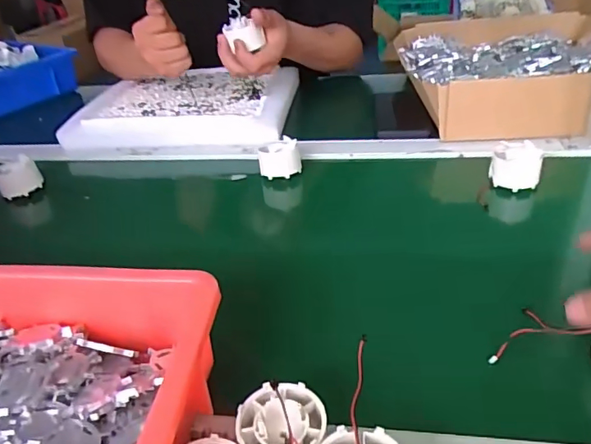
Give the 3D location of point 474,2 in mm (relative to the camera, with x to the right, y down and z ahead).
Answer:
(600, -738, 1673)

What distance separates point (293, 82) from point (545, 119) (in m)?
0.428

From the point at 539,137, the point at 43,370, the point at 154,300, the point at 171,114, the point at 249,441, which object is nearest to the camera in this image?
the point at 249,441

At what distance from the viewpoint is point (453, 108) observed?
64.6cm

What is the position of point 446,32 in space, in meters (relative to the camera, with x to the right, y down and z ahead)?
(0.296, -0.369, 0.972)

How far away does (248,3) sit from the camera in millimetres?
891

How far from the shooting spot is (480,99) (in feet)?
2.129

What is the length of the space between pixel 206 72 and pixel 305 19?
0.209 meters

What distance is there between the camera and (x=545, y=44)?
856mm

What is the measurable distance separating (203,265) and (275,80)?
42.6 cm

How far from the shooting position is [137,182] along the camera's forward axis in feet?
2.884

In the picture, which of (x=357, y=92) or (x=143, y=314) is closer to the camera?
(x=143, y=314)

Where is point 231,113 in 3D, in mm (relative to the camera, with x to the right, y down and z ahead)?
(-95, -162, 747)

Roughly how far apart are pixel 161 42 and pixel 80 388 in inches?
20.74

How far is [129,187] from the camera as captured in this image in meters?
0.877

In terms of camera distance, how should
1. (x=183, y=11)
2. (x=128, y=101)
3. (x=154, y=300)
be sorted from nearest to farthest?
(x=154, y=300)
(x=128, y=101)
(x=183, y=11)

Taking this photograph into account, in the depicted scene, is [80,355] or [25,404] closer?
[25,404]

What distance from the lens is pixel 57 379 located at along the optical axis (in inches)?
12.99

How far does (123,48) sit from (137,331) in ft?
2.430

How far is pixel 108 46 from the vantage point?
938 mm

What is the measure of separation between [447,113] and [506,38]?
0.402m

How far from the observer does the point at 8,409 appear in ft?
1.008

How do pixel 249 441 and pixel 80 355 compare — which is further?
pixel 80 355
